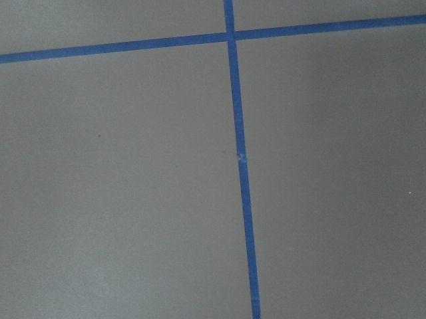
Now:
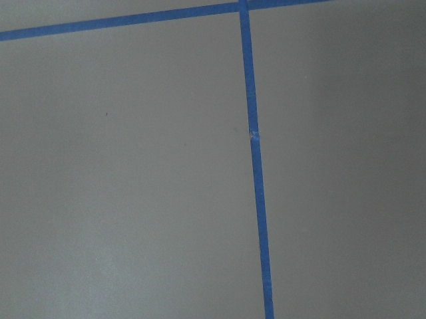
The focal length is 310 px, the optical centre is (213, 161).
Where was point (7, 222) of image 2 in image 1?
out of view
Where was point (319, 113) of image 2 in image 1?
[303, 137]
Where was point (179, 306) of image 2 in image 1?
out of view
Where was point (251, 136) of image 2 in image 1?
[239, 158]
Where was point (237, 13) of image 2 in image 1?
[225, 43]
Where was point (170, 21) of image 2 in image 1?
[161, 49]
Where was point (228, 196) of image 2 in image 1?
[217, 216]
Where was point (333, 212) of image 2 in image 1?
[317, 231]
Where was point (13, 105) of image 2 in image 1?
[6, 126]
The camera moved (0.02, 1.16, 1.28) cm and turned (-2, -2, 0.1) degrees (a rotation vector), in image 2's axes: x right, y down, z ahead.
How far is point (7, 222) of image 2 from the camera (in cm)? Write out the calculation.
Match in image 1: out of view, so can't triangulate
Depth: about 35.7 cm
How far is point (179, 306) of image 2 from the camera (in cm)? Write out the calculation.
Match in image 1: out of view, so can't triangulate
Depth: about 35.7 cm
